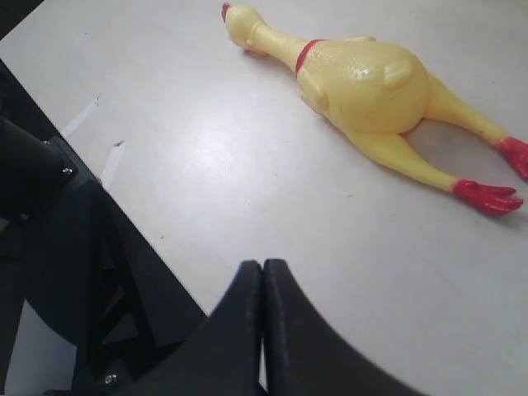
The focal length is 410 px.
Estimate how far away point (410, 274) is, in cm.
31.8
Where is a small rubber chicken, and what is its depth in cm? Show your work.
Position in the image: (367, 84)
Edges: (347, 136), (413, 53)
Size in the image = √((413 − 347)² + (136 − 53)²) = 106 px
Physical size ≈ 8.6 cm
Distance = focal length × physical size ÷ size in the image = 410 × 8.6 ÷ 106 = 33.3 cm
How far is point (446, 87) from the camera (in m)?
0.38
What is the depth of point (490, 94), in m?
0.36
